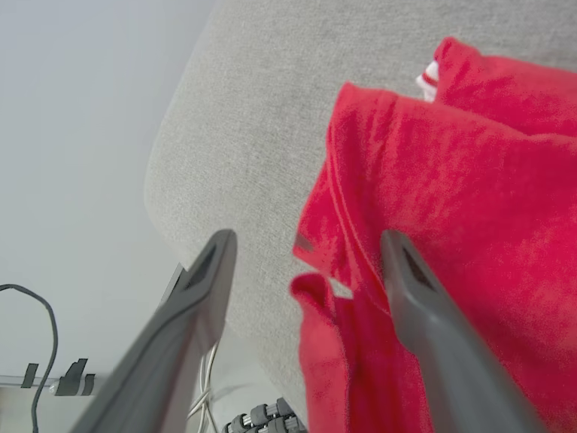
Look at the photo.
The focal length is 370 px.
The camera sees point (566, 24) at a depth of 129 millimetres.
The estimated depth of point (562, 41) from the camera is 128 millimetres.
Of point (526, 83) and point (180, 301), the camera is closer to point (180, 301).
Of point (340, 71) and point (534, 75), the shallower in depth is point (534, 75).
